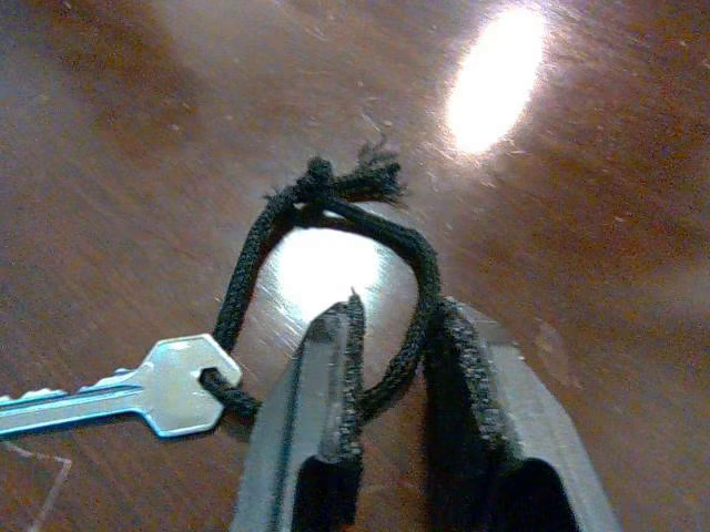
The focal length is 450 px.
From this vantage point, how far off is the silver key seen at 122,398?
a) 10.4 centimetres b) 19.7 centimetres
a
Tell me which of point 385,23 and point 29,515 is more distant from the lens.
a) point 385,23 b) point 29,515
a
Distance of point 170,399 from camera < 7.1 centimetres?
a) Yes b) No
b
